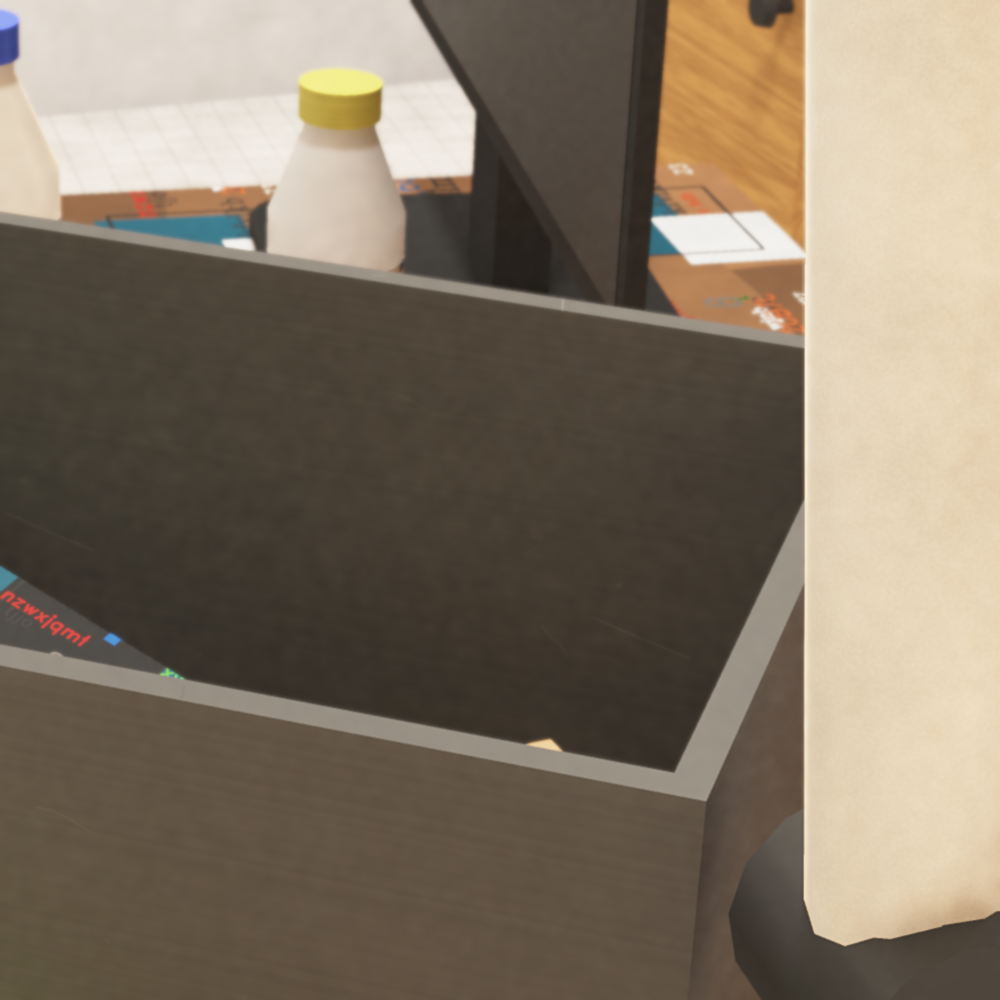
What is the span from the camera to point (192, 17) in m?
3.44

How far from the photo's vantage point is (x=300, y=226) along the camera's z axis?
108.6 centimetres

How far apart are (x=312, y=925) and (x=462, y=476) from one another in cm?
25.4

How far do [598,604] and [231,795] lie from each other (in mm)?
262

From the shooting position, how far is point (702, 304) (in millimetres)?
1350

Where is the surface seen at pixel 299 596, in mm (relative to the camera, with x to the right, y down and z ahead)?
(-62, 30, 939)

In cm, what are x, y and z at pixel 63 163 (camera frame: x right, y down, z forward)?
(-46.9, -36.1, 327.6)

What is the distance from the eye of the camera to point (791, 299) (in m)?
1.36

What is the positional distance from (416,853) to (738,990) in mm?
114

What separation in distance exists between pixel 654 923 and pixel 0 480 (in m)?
0.37

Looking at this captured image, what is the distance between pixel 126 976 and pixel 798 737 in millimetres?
181

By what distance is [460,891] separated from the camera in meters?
0.66

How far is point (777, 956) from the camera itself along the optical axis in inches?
23.70

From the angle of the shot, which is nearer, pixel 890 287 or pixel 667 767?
pixel 890 287

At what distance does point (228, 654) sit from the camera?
95.5cm

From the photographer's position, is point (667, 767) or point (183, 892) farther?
point (667, 767)

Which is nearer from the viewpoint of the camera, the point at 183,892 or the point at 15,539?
the point at 183,892

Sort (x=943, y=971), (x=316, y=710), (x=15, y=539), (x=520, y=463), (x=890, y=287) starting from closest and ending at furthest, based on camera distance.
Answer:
1. (x=890, y=287)
2. (x=943, y=971)
3. (x=316, y=710)
4. (x=520, y=463)
5. (x=15, y=539)

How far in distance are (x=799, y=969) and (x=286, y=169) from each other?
1.840 feet

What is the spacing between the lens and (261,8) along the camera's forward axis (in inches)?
136.53

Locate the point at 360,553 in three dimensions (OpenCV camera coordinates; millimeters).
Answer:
(-42, 16, 927)

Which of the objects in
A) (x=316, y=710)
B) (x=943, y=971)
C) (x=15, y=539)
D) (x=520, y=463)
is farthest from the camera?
(x=15, y=539)

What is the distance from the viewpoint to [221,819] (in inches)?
26.38
